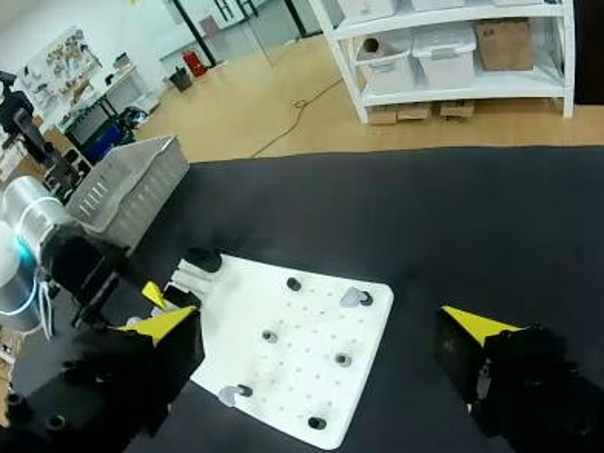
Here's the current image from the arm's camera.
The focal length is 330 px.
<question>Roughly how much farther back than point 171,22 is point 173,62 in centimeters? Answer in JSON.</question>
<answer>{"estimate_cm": 58.0}</answer>
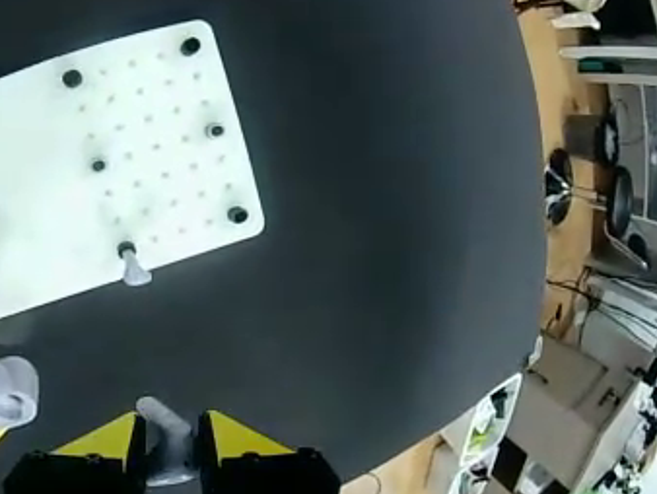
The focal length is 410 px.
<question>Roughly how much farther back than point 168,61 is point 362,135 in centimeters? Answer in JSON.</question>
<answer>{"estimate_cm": 9.0}</answer>
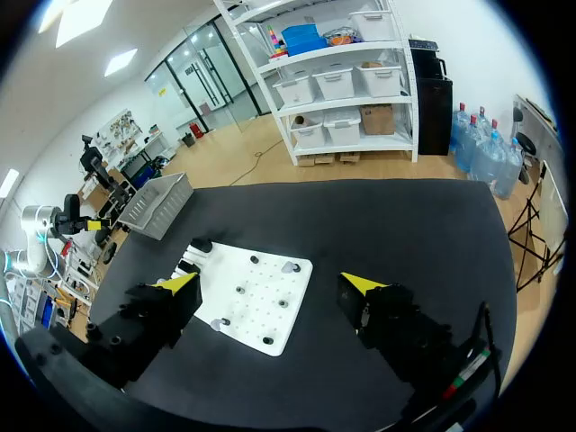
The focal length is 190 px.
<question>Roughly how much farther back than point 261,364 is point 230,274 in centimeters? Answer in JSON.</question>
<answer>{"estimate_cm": 12.5}</answer>
